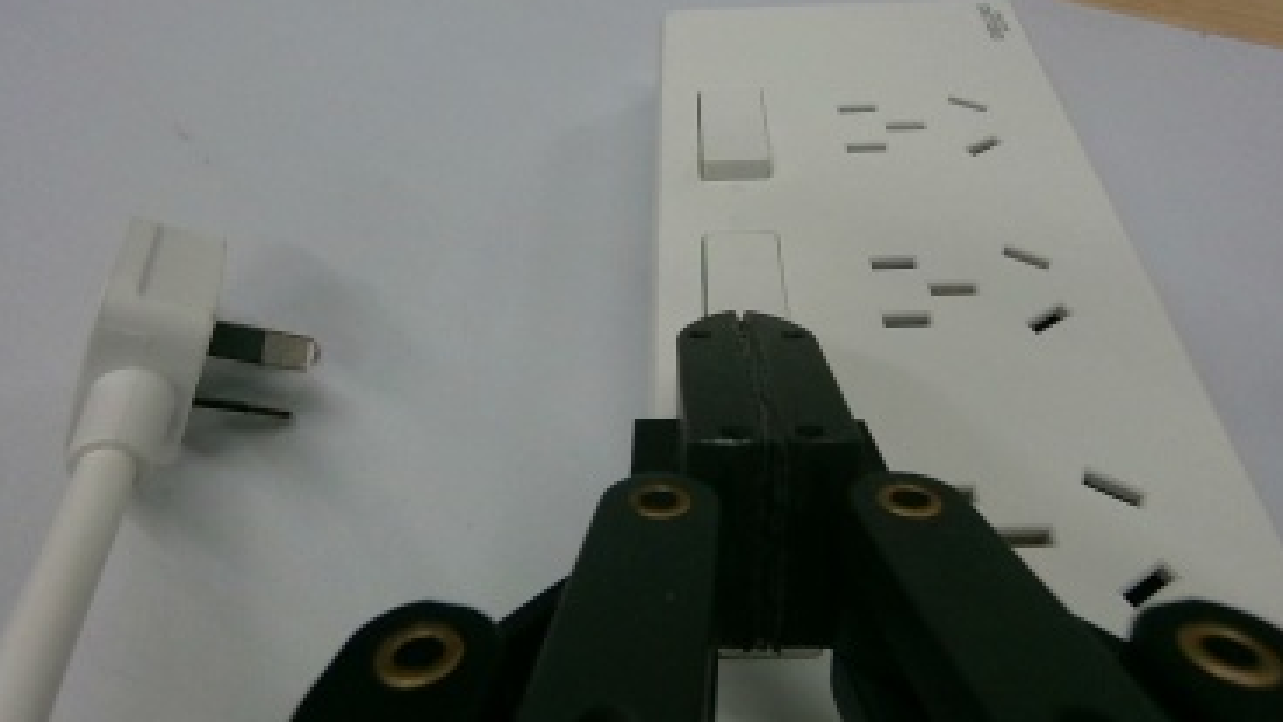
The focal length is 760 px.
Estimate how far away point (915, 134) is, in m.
0.154
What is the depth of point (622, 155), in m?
0.192
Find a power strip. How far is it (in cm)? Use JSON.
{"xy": [984, 259], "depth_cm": 13.2}
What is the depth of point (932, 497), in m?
0.070
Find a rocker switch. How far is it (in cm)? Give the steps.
Position in the image: (747, 273)
Opposite edges: (705, 273), (782, 273)
Apparent size = 782 - 705 = 77 px
Real size: about 1.3 cm
Depth = focal length * real size / apparent size = 760 * 1.3 / 77 = 12.8 cm
